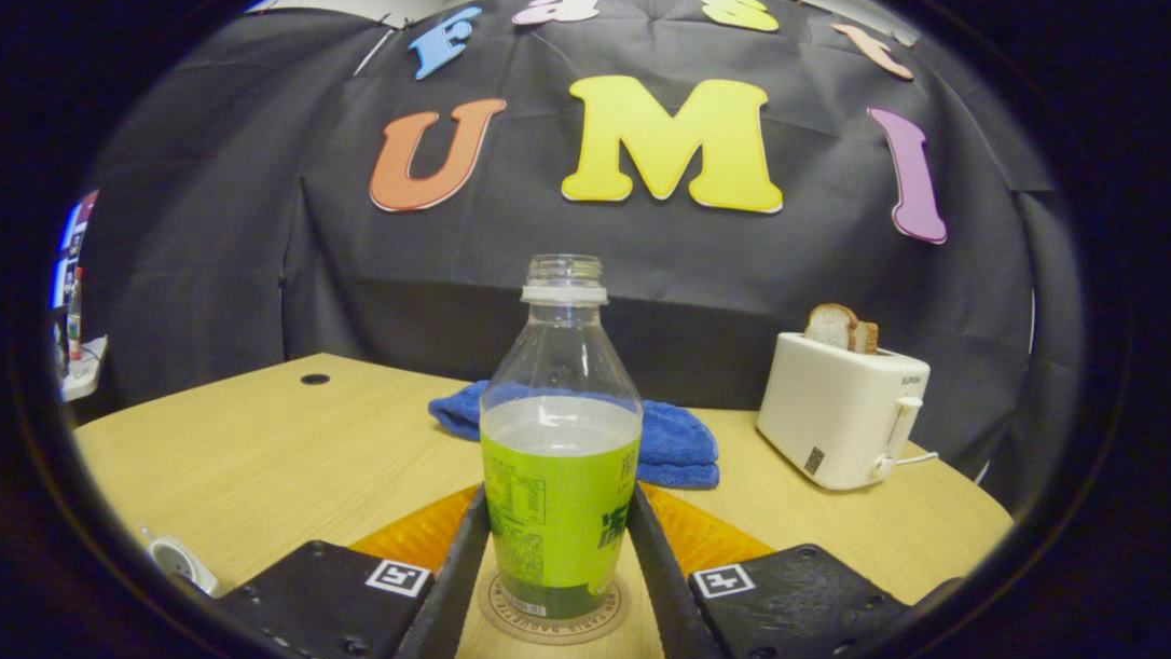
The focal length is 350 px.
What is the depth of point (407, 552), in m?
0.077
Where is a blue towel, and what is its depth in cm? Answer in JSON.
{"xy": [675, 437], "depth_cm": 35.1}
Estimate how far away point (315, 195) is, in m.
0.699
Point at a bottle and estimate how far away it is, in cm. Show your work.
Position in the image: (560, 396)
Edge pixels: (482, 437), (638, 437)
Apparent size = 638 - 482 = 156 px
Physical size ~ 5.3 cm
Distance from the camera = focal length * physical size / apparent size = 350 * 5.3 / 156 = 11.9 cm
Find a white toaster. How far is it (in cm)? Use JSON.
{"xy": [843, 396], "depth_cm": 25.6}
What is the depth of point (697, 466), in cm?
31.1
